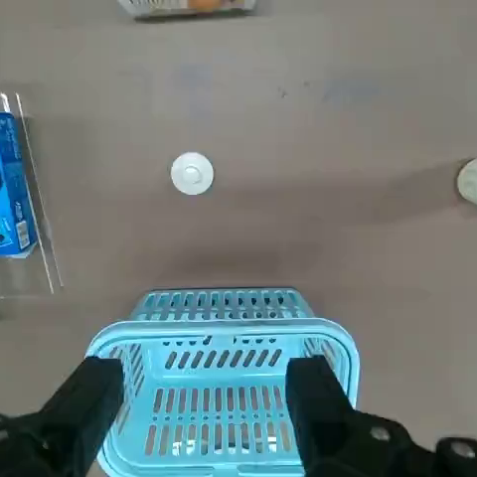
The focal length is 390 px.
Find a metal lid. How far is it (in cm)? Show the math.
Pixel: (193, 172)
Edge pixels: (170, 173), (214, 173)
Apparent size = 214 − 170 = 44 px
Real size ≈ 6.2 cm
Depth = focal length × real size / apparent size = 390 × 6.2 / 44 = 55.0 cm
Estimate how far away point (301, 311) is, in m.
0.516
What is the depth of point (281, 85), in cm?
51.5
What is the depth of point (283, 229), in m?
0.578
